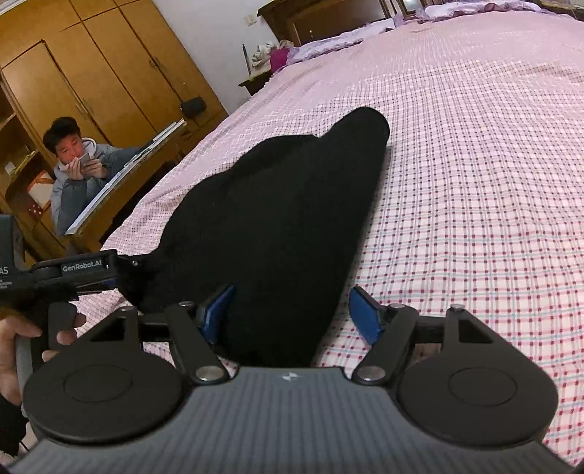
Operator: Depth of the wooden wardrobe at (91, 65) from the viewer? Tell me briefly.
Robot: Approximately 1475 millimeters.
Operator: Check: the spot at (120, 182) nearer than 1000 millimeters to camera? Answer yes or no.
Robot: yes
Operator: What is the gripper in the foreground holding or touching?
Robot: A piece of black fabric
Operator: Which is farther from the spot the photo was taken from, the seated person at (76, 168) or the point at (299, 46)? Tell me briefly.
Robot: The point at (299, 46), I'd say.
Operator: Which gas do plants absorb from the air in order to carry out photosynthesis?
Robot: Plants absorb carbon dioxide from the air for photosynthesis.
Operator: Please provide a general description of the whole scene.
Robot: The photo shows a bedroom in which a gripper reaches toward dark fabric lying on a bed. A person's hand holds another black device at the left edge. A seated person and wooden furniture are visible in the background.
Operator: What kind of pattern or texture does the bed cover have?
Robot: A fine, woven, grid-like texture
